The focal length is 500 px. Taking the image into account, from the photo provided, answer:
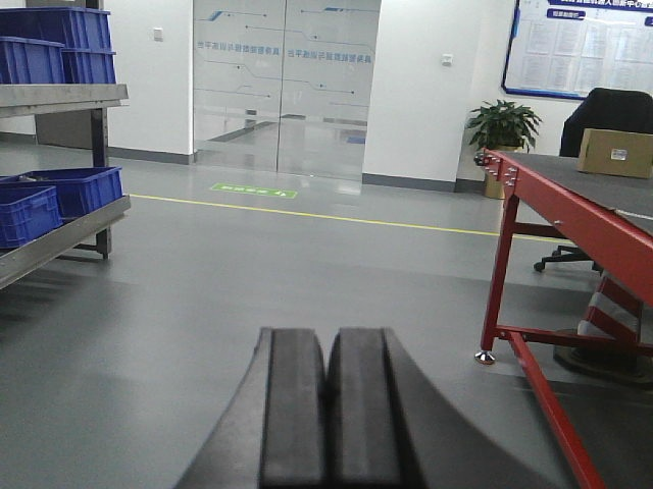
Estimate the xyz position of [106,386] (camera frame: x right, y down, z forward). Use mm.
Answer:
(-734, 521, 1675)

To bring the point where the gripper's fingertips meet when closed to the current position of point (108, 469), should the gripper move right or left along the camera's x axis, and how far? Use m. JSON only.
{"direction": "left", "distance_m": 0.581}

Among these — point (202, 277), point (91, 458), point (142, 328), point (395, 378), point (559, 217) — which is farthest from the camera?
point (202, 277)

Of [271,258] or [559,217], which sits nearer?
[559,217]

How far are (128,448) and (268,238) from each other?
5.877ft

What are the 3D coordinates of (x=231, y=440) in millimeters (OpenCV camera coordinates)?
(-16, 34, 81)

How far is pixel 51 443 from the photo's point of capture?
1414 millimetres

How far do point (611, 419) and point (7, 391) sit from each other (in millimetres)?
1927

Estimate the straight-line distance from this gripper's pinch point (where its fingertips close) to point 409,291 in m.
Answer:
2.396

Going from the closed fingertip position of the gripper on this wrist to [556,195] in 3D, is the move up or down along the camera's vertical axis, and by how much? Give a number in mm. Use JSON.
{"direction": "up", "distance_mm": 108}

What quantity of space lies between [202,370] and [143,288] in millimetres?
763

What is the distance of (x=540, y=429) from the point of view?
150.0 centimetres

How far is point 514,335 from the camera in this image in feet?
6.220

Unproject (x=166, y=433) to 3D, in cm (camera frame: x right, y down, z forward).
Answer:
(-47.2, 59.9, 148.3)

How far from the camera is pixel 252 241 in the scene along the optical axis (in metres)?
2.999

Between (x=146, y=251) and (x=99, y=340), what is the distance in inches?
38.37

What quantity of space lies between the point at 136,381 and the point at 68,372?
0.795 ft

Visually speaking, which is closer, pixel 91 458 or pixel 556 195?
pixel 556 195

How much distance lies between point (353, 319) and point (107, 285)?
3.917 ft

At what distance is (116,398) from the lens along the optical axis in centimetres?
161.7

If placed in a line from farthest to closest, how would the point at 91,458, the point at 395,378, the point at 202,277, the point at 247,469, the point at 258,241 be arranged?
the point at 258,241 > the point at 202,277 > the point at 91,458 > the point at 395,378 > the point at 247,469

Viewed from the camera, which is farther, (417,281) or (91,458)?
(417,281)

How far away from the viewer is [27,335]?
193.8cm

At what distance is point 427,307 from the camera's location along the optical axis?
2.306 metres

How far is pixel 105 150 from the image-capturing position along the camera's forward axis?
2499 millimetres

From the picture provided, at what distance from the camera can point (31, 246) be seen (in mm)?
1821

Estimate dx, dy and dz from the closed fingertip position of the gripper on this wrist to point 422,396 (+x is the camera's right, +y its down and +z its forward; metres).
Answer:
(0.017, -0.001, -0.032)
